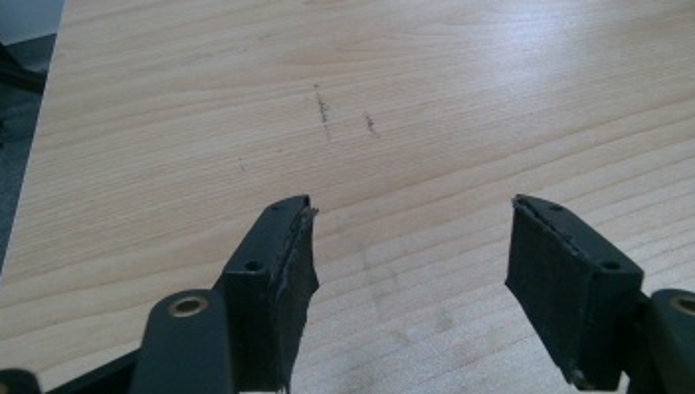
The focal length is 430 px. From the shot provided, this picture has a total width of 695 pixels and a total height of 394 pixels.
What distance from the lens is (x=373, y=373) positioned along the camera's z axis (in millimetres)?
143

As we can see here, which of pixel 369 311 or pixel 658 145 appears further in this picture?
pixel 658 145

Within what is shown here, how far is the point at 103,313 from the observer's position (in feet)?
0.556

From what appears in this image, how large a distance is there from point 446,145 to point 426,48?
0.072 metres

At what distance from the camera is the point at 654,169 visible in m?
0.173

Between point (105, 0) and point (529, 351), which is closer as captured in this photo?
point (529, 351)

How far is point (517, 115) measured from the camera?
199 millimetres

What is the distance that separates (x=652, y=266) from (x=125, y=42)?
0.306m

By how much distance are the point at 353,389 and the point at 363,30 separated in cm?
19.7

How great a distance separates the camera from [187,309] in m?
0.069

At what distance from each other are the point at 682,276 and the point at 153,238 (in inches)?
8.15

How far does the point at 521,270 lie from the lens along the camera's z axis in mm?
100

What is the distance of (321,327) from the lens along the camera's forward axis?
0.154 m

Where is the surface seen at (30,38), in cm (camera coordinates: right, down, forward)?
(-86.7, -43.5, 121.3)

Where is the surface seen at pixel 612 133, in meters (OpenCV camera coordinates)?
(0.119, -0.029, 0.187)

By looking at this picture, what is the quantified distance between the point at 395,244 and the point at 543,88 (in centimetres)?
11.4

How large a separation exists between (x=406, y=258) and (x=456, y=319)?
3.0 cm

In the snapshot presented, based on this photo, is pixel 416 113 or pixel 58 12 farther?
pixel 58 12

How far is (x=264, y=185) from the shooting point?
0.195 metres

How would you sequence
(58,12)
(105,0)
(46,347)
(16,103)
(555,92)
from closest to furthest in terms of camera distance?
(46,347) < (555,92) < (105,0) < (58,12) < (16,103)

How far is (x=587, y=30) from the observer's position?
0.228m

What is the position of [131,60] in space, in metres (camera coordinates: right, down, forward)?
(-0.130, -0.082, 0.264)

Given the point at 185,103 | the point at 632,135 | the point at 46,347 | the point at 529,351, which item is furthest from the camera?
the point at 185,103
